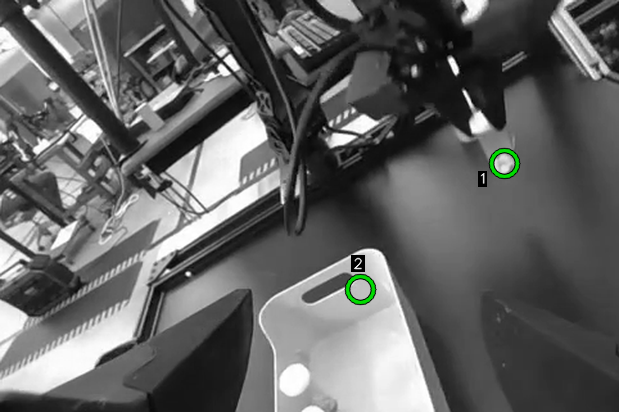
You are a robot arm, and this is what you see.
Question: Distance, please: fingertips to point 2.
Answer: 0.307 meters

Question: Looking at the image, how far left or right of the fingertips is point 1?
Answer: Right by 0.149 meters

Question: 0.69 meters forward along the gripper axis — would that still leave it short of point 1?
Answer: No

